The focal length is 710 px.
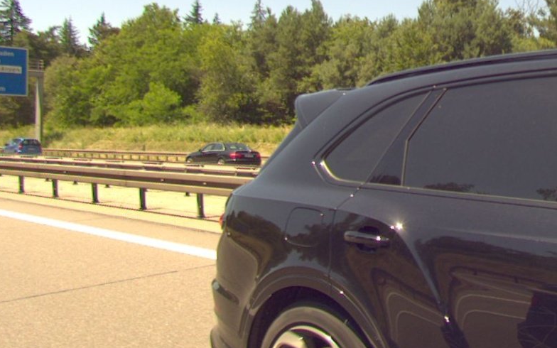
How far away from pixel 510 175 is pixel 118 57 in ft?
274

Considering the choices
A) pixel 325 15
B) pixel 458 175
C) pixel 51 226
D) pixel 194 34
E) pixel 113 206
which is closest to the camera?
pixel 458 175

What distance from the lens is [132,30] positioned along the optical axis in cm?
8198

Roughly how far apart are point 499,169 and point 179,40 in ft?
251

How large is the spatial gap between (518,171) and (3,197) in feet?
49.5

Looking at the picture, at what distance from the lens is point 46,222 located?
12242 mm

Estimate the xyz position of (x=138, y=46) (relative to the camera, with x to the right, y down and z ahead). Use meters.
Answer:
(-14.95, -13.86, 82.56)

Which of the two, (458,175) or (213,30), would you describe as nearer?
(458,175)

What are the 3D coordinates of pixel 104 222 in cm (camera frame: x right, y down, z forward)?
(-261, 71, 1193)

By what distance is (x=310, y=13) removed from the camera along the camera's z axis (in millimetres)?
76303

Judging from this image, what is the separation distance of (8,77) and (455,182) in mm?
74976

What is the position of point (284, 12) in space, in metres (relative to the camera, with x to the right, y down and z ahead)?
(0.83, -17.37, 78.93)

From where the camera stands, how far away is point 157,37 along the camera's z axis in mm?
79162

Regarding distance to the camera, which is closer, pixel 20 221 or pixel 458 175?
pixel 458 175

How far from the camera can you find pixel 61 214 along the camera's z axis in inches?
523

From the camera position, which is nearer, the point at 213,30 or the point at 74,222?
the point at 74,222

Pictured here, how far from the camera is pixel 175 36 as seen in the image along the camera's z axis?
7856cm

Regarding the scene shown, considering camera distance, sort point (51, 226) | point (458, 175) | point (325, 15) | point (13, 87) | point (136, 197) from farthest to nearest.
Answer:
point (13, 87) → point (325, 15) → point (136, 197) → point (51, 226) → point (458, 175)

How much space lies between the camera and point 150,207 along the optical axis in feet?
47.3

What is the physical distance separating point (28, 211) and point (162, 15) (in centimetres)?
7110

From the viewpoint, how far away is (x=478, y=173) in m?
3.20

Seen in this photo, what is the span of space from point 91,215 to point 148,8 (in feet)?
239

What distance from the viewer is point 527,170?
3.69 m
